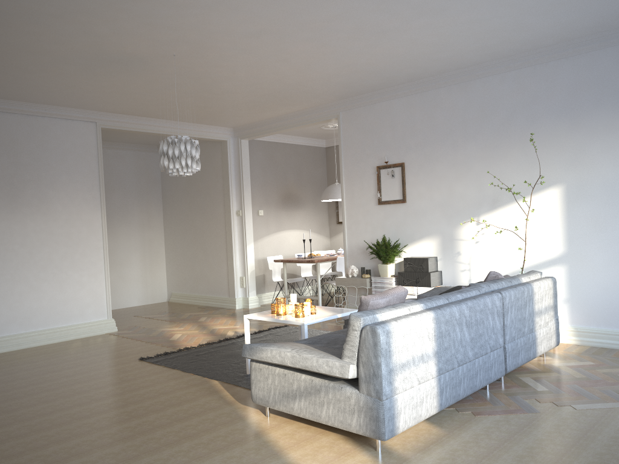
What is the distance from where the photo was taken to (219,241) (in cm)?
854

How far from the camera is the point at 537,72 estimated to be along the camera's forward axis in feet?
16.9

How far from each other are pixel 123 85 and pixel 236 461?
4.21 m

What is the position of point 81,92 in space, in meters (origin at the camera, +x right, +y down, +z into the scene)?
(-2.45, -1.60, 5.76)

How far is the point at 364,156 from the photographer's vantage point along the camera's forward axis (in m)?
6.63

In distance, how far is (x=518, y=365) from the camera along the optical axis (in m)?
3.97

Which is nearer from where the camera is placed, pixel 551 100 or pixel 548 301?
pixel 548 301

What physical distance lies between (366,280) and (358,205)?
3.28ft

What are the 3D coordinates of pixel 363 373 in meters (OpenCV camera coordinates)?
(0.29, 0.70, 2.83)

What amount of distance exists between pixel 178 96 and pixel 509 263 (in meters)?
4.07

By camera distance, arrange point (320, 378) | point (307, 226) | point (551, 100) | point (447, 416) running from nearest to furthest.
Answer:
point (320, 378)
point (447, 416)
point (551, 100)
point (307, 226)

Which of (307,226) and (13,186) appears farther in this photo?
(307,226)

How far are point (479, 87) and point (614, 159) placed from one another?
60.1 inches

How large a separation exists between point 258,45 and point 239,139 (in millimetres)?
3747

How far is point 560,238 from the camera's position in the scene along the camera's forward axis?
5085 millimetres

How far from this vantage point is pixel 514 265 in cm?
540

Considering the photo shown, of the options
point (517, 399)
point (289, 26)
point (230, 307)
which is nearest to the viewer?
point (517, 399)

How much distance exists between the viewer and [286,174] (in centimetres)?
915

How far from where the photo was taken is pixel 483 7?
3986 mm

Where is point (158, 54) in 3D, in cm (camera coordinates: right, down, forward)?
(-132, -162, 468)

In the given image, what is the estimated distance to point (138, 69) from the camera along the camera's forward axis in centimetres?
506

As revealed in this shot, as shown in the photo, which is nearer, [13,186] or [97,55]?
[97,55]

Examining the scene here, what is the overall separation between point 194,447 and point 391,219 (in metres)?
4.00
